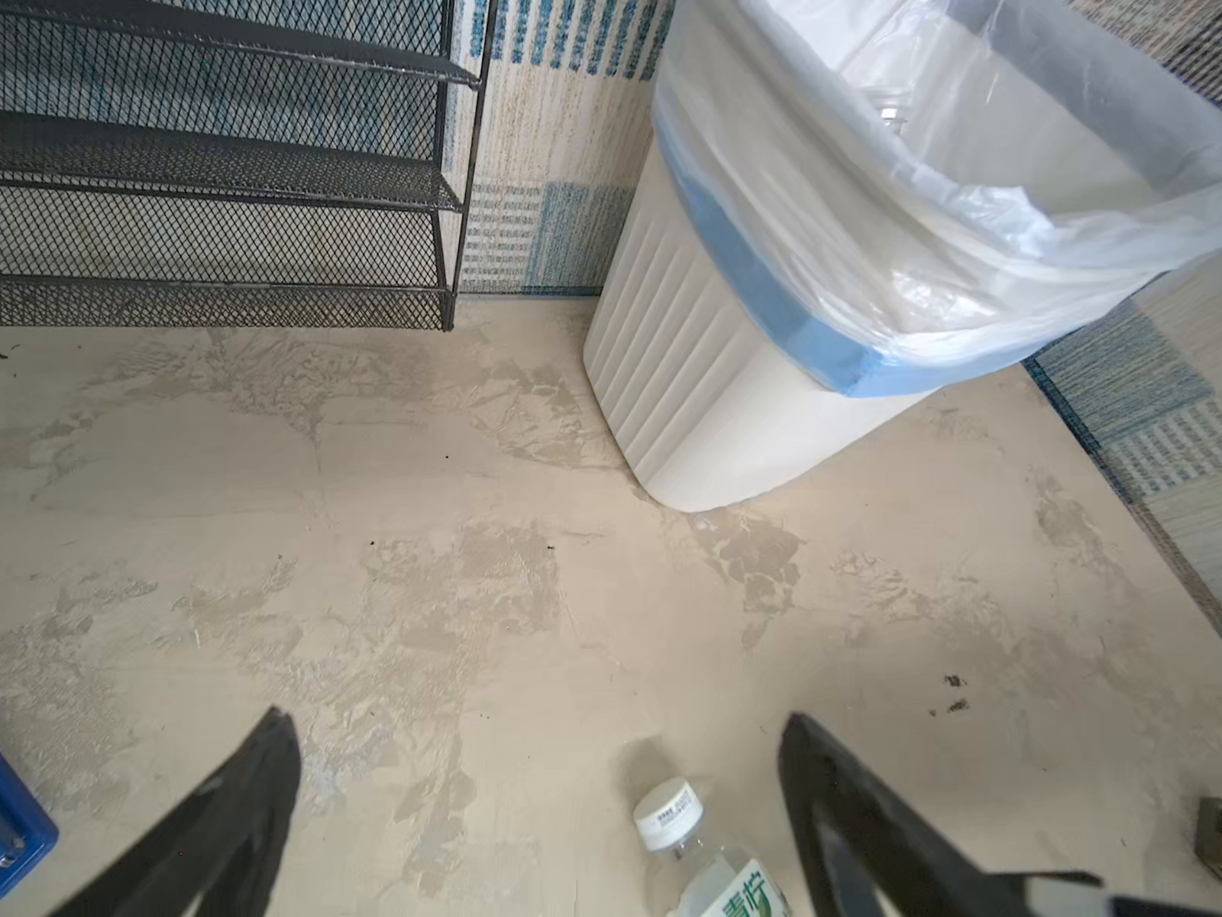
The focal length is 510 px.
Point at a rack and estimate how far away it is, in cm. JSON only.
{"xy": [71, 106], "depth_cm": 32.9}
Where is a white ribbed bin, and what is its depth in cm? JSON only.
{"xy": [722, 418], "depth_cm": 32.2}
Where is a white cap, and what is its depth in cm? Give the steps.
Location: (667, 813)
Edges: (639, 832), (696, 795)
Size in the image = √((696 − 639)² + (832 − 795)²) = 68 px
Physical size ≈ 3.9 cm
Distance = focal length × physical size / size in the image = 510 × 3.9 / 68 = 29.2 cm
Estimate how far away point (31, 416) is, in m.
0.362
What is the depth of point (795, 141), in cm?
21.9
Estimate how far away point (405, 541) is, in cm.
37.8
